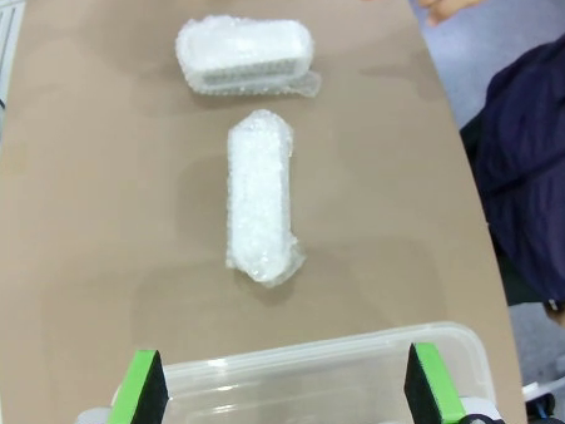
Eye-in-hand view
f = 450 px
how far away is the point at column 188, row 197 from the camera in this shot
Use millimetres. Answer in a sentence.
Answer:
The point at column 188, row 197 lies at roughly 510 mm from the camera.
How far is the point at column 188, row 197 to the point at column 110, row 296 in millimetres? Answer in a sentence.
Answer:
distance from the point at column 188, row 197 to the point at column 110, row 296 is roughly 141 mm
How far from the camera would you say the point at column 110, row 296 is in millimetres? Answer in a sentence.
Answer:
The z-distance from the camera to the point at column 110, row 296 is 468 mm.
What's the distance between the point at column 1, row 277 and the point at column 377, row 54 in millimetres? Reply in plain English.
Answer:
Straight-line distance, the point at column 1, row 277 to the point at column 377, row 54: 559 mm.
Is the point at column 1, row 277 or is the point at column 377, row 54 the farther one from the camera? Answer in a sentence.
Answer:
Depth comparison of the point at column 1, row 277 and the point at column 377, row 54: the farther is the point at column 377, row 54.
